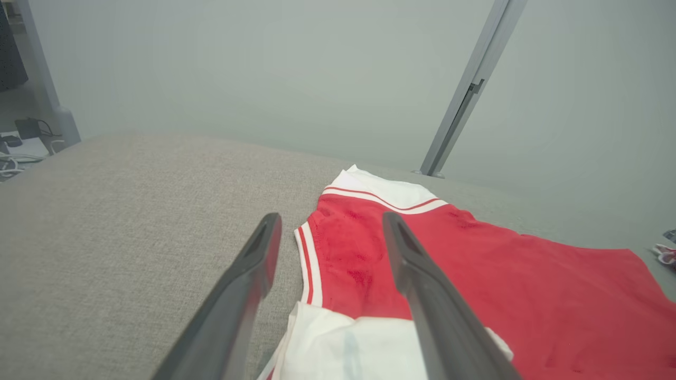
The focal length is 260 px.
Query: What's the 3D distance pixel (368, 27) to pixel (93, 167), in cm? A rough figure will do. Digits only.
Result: 55
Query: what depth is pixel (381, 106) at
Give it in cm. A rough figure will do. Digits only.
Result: 64
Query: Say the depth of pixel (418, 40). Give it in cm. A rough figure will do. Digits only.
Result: 56
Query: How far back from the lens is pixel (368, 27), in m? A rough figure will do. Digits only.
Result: 0.55
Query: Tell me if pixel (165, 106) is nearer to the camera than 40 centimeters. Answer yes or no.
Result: No
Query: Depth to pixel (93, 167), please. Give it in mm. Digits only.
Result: 282
